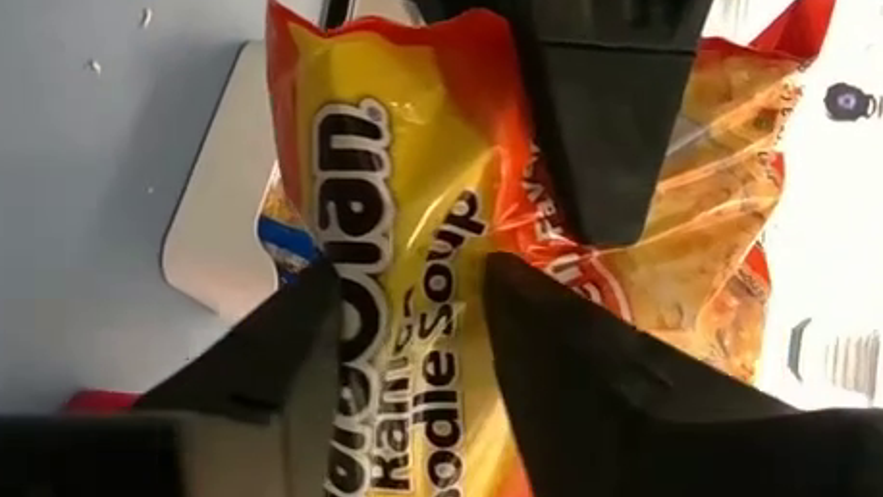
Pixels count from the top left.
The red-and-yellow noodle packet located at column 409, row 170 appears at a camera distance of 9.7 cm.
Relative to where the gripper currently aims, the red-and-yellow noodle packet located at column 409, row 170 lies 0.4 cm to the left and 2.3 cm up.
